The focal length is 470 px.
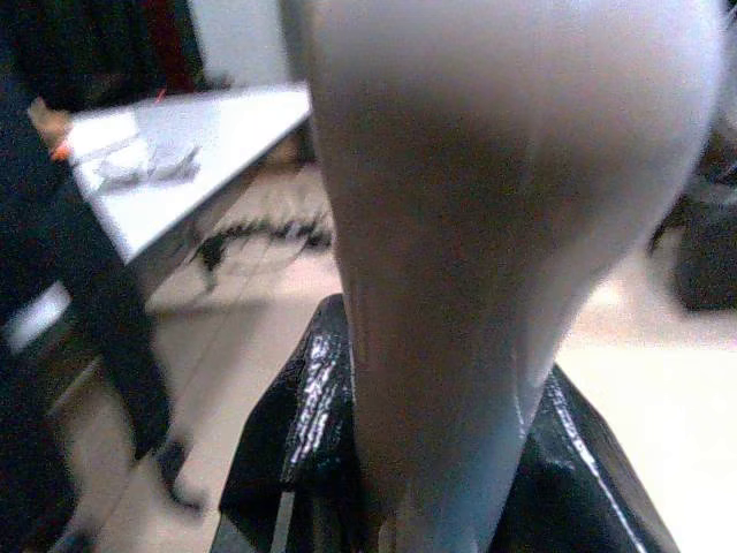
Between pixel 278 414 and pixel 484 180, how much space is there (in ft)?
0.12

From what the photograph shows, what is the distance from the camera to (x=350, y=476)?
5.7cm

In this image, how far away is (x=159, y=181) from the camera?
0.65 m

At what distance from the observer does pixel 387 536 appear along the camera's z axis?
2.76 inches

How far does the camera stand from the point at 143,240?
477mm

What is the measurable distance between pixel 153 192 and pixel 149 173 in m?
0.07

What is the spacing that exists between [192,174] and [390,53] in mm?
670

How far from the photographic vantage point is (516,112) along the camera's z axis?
0.05 meters

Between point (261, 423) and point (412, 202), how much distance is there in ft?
0.11

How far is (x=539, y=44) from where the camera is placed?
48 millimetres

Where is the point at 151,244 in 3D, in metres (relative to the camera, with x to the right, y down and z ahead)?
(-0.227, -0.032, 0.478)

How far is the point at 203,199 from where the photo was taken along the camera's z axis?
574 mm

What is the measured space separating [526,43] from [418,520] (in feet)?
0.18

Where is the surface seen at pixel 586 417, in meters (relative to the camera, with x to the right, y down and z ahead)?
(0.028, 0.018, 0.061)

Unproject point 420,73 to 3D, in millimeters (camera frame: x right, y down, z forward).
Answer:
(5, -21, 49)

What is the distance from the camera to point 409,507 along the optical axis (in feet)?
0.19

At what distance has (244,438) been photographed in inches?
2.46
